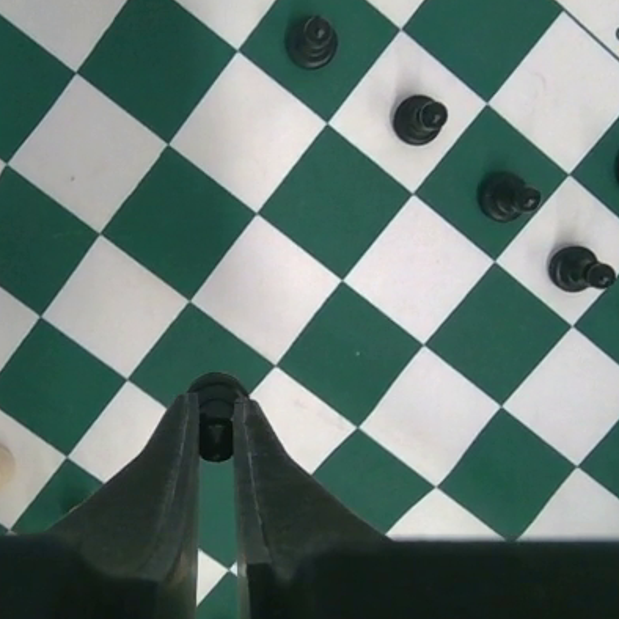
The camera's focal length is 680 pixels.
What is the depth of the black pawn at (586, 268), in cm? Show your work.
True size ≈ 2.1 cm
Edge pixels: (549, 268), (611, 268)
Size in pixels = 611 − 549 = 62 px
Distance = focal length × true size / size in pixels = 680 × 2.1 / 62 = 23.0 cm
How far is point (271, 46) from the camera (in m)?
0.22
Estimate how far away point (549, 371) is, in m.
0.24
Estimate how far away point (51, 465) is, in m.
0.24
